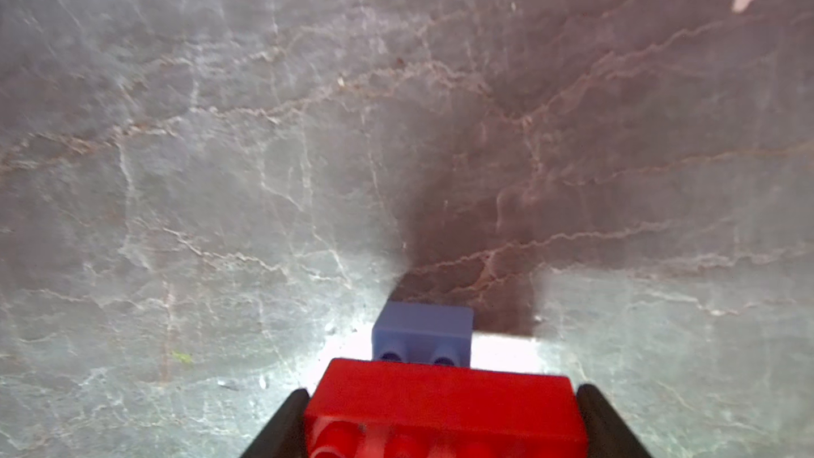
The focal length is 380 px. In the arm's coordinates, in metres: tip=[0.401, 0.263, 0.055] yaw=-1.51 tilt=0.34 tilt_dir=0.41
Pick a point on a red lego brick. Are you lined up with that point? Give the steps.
Red lego brick: pixel (446, 452)
Spot straight below the gripper: (447, 413)
Offset right in the picture ~ 0.002 m
Offset up in the picture ~ 0.000 m
Picture right, in the arm's axes = (cos(yaw), sin(yaw)) = (cos(-1.51), sin(-1.51)) = (0.061, -0.998)
Picture up, in the arm's axes = (-sin(yaw), cos(yaw)) = (0.998, 0.061)
Move = offset right * picture right + offset up * picture up = 0.002 * (0.061, -0.998) + 0.000 * (0.998, 0.061) = (0.000, -0.002) m
Target = tip + move = (0.401, 0.263) + (0.000, -0.002) = (0.401, 0.261) m
Distance to move = sqrt(0.000**2 + (-0.002)**2) = 0.002 m
Lined up (within 0.02 m)? 0.002 < 0.02, so yes
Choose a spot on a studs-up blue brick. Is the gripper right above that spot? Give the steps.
Studs-up blue brick: pixel (419, 334)
Spot straight below the gripper: (447, 413)
Offset right in the picture ~ -0.011 m
Offset up in the picture ~ 0.008 m
Picture right, in the arm's axes = (cos(yaw), sin(yaw)) = (cos(-1.51), sin(-1.51)) = (0.061, -0.998)
Picture up, in the arm's axes = (-sin(yaw), cos(yaw)) = (0.998, 0.061)
Move = offset right * picture right + offset up * picture up = -0.011 * (0.061, -0.998) + 0.008 * (0.998, 0.061) = (0.007, 0.011) m
Target = tip + move = (0.401, 0.263) + (0.007, 0.011) = (0.408, 0.274) m
Distance to move = sqrt(0.007**2 + 0.011**2) = 0.013 m
Lined up (within 0.02 m)? 0.013 < 0.02, so yes
